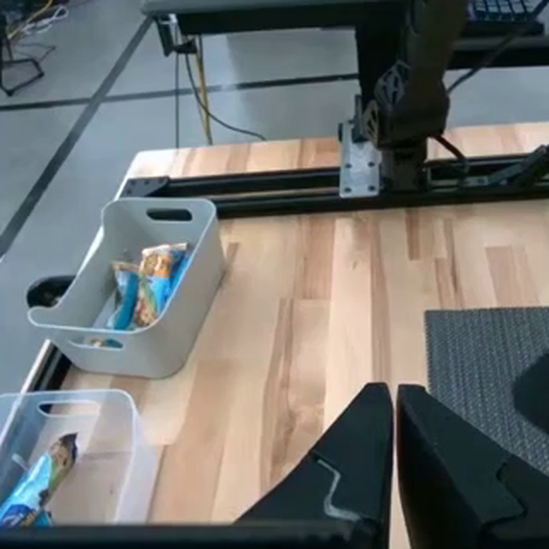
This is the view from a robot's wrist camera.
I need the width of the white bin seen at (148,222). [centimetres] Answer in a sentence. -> The width of the white bin seen at (148,222) is 22.0 centimetres.
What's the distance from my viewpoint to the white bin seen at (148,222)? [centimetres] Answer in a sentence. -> Judging by eye, the white bin seen at (148,222) is 65.3 centimetres from the camera.
